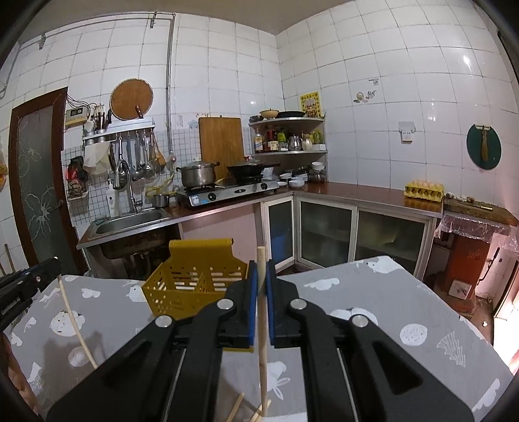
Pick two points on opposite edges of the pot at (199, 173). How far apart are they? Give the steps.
Actual size ≈ 17.5 cm
Opposite edges: (197, 160), (200, 186)
Apparent size = √((200 - 197)² + (186 - 160)²) = 26 px
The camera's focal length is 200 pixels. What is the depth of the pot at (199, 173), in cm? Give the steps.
Depth = focal length × actual size / apparent size = 200 × 17.5 / 26 = 134.6 cm
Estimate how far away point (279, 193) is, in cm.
149.0
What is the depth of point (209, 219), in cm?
120.8
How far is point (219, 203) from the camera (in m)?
1.26
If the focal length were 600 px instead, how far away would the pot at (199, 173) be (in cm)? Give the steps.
Depth = focal length × actual size / apparent size = 600 × 17.5 / 26 = 403.8 cm
